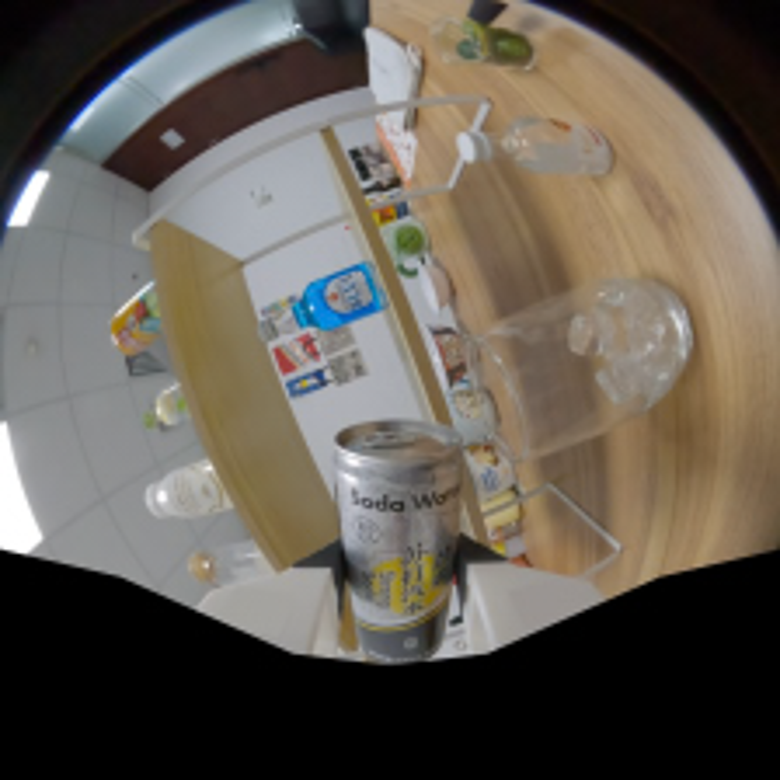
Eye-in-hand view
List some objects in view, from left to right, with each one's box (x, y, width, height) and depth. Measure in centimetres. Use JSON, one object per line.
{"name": "clear plastic bottle", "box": [146, 460, 87, 59], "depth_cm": 22.2}
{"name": "wooden shelf", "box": [150, 223, 188, 348], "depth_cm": 25.9}
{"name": "clear plastic bottle", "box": [188, 540, 87, 48], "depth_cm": 23.9}
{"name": "clear plastic cup", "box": [467, 279, 226, 184], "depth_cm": 9.9}

